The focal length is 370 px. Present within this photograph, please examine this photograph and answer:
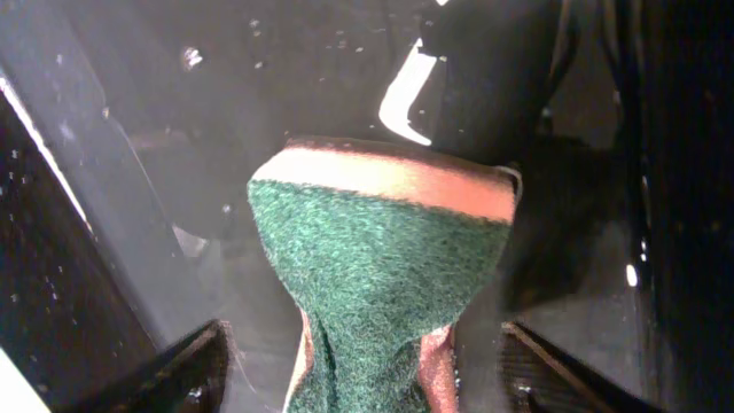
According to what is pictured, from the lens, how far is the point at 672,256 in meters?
0.08

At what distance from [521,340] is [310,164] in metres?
0.06

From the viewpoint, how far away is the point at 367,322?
0.09 meters

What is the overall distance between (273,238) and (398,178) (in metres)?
0.03

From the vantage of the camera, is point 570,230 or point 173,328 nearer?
point 570,230

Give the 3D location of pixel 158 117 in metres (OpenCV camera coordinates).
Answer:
(-0.062, -0.026, 0.111)

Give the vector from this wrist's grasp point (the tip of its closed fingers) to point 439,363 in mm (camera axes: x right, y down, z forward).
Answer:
(21, 8, 5)

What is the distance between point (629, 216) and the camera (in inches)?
3.34

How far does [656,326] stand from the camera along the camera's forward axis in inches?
3.58

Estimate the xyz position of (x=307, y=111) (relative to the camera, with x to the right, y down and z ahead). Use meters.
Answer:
(-0.015, -0.024, 0.098)

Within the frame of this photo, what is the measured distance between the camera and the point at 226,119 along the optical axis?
106 millimetres

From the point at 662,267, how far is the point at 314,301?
0.261 feet

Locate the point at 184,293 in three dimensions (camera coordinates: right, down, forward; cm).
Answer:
(-6.8, 3.3, 13.9)

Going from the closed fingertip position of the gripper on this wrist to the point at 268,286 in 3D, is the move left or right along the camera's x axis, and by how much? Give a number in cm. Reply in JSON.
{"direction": "left", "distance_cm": 3.2}

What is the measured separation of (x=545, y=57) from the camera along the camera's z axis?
7.8 cm

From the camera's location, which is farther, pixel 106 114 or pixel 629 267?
pixel 106 114

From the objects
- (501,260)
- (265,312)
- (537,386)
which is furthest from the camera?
(265,312)

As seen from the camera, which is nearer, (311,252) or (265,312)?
(311,252)

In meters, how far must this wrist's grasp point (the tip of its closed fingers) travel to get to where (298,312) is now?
0.04

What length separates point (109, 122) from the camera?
0.384ft

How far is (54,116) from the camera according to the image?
4.79 inches

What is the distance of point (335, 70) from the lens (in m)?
0.09

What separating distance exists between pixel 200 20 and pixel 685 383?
15.0 centimetres

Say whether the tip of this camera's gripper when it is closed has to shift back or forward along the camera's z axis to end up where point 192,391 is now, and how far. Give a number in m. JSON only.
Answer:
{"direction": "back", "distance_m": 0.019}

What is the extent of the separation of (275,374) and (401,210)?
10.3cm

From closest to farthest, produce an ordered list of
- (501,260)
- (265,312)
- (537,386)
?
(537,386), (501,260), (265,312)
